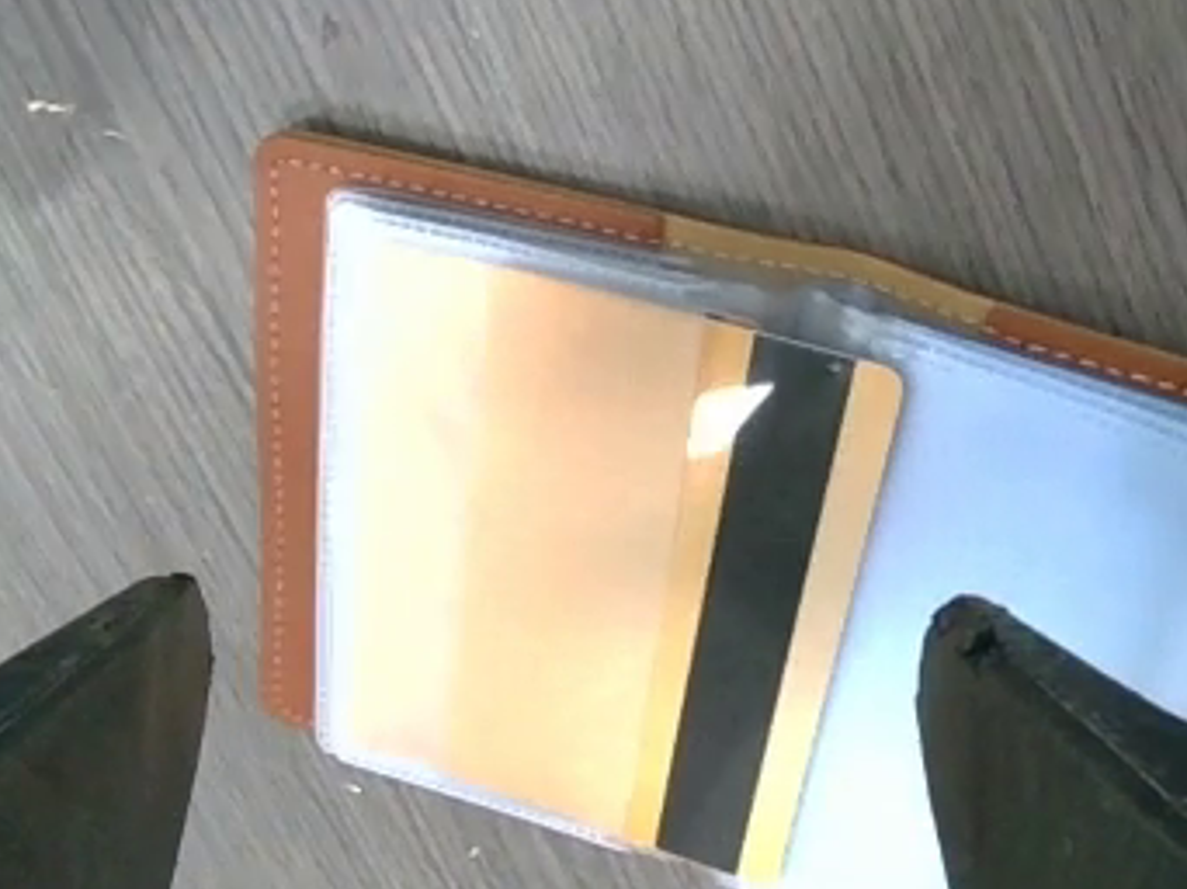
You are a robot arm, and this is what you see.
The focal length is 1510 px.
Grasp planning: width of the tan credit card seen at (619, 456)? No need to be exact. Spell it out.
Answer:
Seventy-four millimetres.
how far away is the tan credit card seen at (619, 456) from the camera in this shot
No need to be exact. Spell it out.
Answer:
One hundred ninety-seven millimetres.
